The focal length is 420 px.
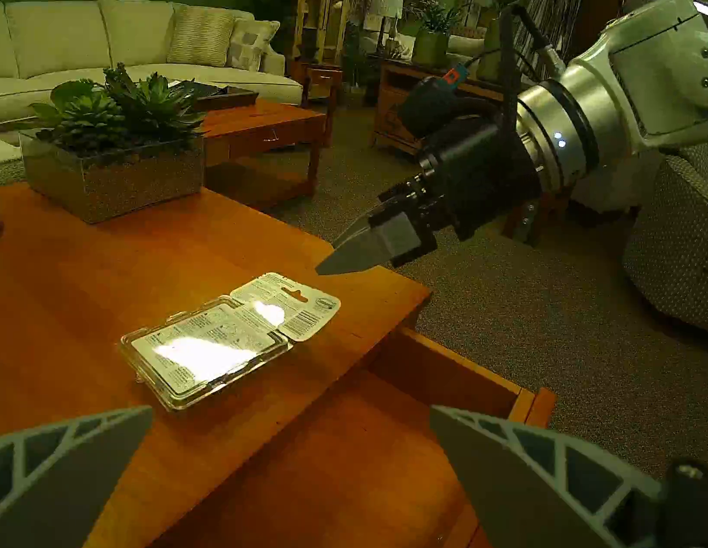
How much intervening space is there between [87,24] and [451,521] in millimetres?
3298

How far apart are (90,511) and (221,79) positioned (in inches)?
110.13

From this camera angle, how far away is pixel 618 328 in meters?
1.775

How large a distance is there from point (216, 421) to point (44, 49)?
2986mm

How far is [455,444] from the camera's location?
98mm

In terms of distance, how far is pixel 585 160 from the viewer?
0.292 metres

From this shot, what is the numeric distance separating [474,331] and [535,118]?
134.2 cm

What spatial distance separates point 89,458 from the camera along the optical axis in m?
0.074

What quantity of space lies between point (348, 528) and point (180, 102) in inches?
22.80

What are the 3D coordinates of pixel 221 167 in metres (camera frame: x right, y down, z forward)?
(-0.721, -0.605, 2.290)

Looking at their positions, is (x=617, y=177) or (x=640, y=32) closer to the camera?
(x=640, y=32)

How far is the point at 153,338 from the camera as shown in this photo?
302 millimetres

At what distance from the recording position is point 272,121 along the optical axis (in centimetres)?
186.0

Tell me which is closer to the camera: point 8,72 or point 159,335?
point 159,335

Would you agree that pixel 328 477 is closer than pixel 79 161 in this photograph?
Yes

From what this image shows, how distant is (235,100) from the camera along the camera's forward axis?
77.77 inches

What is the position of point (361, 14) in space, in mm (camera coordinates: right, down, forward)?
(140, -3065, 4886)

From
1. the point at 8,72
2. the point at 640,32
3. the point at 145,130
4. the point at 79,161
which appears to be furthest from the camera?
the point at 8,72

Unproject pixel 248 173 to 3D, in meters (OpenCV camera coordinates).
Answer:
(-0.567, -0.565, 2.289)

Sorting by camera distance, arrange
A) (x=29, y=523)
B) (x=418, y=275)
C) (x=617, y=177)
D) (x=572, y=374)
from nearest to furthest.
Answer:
(x=29, y=523), (x=572, y=374), (x=418, y=275), (x=617, y=177)

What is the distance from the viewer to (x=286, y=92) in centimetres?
265.8

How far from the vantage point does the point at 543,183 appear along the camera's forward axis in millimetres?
301

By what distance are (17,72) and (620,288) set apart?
3.528 meters
